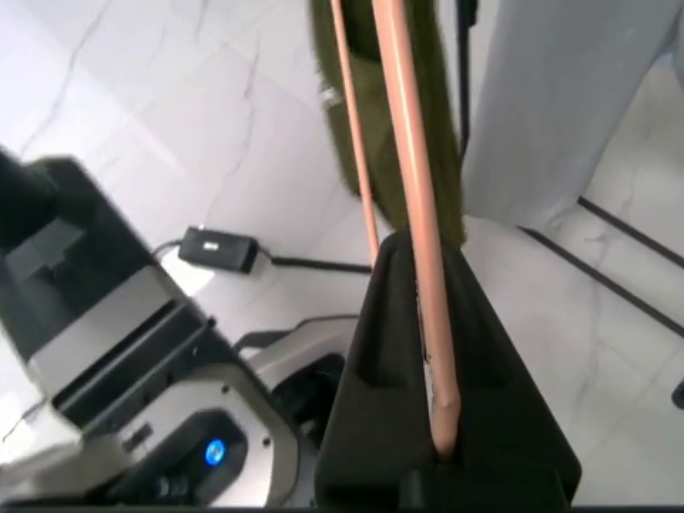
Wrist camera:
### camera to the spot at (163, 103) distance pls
158.0 cm

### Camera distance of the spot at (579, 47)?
56.6 cm

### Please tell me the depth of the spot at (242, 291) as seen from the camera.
125.3 cm

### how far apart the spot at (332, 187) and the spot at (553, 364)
73.6 cm

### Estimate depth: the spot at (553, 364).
100.6 cm

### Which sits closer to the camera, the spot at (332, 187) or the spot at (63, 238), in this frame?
The spot at (63, 238)

